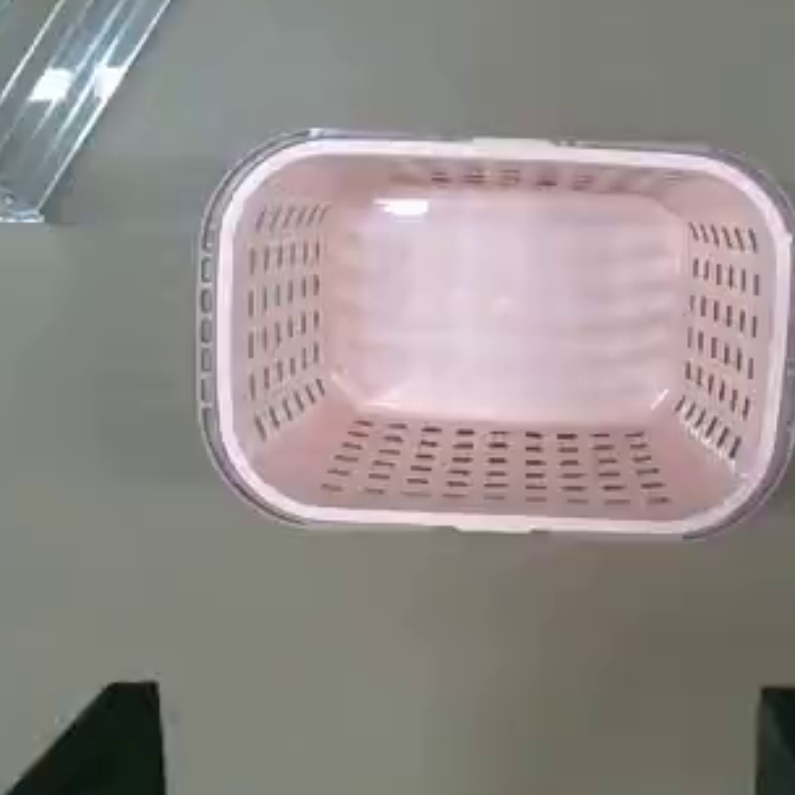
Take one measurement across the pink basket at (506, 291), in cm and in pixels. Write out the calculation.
Actual span ≈ 19.9 cm
Edge pixels: (494, 532), (508, 140)
Span in pixels = sqrt((508 - 494)^2 + (532 - 140)^2) = 392 px
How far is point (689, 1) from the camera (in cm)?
64.4
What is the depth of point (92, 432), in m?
0.688
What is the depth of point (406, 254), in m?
0.664
